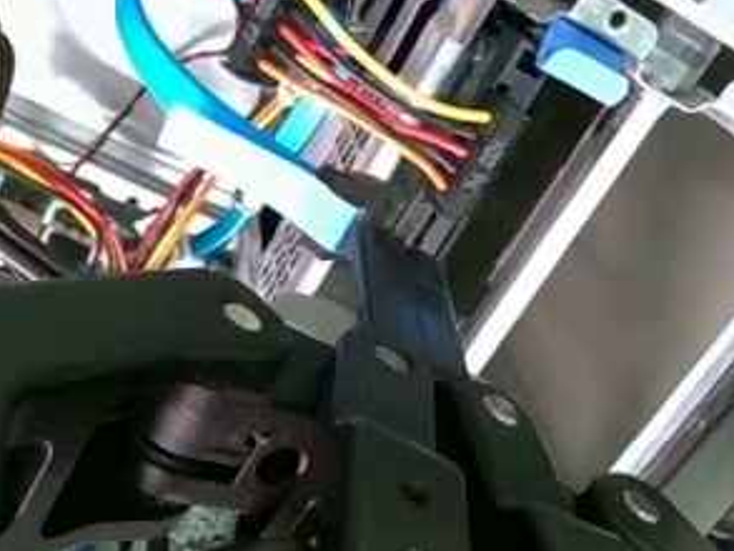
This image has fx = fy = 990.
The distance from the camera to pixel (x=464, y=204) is 195mm.
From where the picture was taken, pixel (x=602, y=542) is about 101mm away.
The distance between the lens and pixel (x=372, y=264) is 151mm.
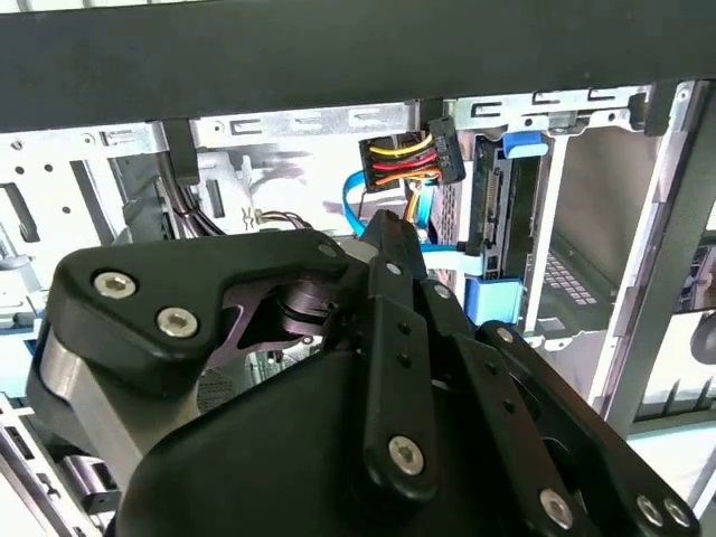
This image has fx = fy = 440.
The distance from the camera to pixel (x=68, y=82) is 147mm.
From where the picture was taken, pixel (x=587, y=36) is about 154mm away.
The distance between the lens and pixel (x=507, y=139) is 186mm.
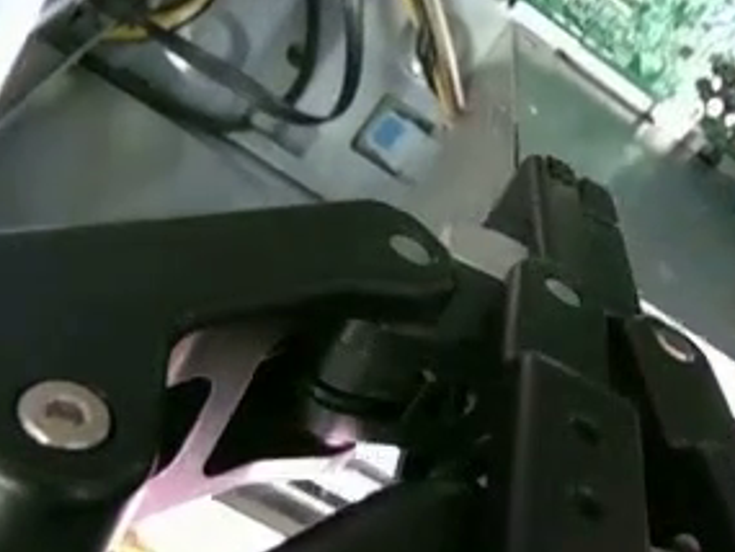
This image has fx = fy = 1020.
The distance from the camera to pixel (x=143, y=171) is 385mm.
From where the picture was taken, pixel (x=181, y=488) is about 99mm away.
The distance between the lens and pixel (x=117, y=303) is 90mm.
